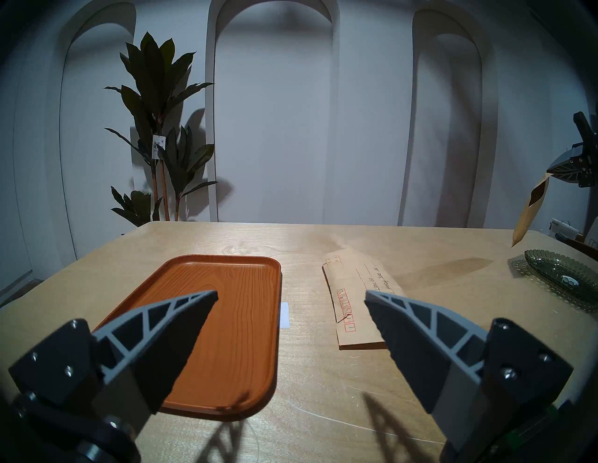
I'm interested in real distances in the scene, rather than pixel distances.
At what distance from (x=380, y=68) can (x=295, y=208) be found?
1.062 m

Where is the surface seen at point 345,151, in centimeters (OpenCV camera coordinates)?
(31.9, -49.8, 141.6)

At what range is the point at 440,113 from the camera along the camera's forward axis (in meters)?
1.556

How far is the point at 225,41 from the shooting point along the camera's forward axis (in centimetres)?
131.3

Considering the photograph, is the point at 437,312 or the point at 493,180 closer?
the point at 437,312

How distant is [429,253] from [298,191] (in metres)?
1.270

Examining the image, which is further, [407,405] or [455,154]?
[455,154]

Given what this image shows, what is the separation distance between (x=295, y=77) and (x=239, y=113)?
44.3 centimetres

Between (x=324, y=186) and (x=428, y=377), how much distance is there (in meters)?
1.605

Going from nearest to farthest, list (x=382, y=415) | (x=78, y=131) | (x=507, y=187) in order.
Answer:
(x=382, y=415), (x=78, y=131), (x=507, y=187)

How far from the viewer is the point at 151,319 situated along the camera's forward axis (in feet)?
0.246

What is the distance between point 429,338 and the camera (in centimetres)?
6.6

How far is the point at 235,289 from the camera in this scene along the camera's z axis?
27.9 cm

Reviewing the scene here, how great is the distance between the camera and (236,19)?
1.273 metres

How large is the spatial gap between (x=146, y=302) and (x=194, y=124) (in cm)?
132.3

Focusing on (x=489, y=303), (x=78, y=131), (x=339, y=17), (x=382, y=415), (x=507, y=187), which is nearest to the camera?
(x=382, y=415)

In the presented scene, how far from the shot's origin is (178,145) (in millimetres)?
1214

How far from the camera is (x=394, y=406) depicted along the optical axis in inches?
5.56

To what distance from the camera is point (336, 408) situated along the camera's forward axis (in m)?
0.142

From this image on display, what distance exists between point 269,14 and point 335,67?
0.593 m

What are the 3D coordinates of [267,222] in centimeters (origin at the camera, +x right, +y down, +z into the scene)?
(-20.1, -6.0, 166.7)

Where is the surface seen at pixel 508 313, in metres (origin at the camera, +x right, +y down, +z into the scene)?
(0.266, 0.104, 0.232)

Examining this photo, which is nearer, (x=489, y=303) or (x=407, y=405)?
(x=407, y=405)
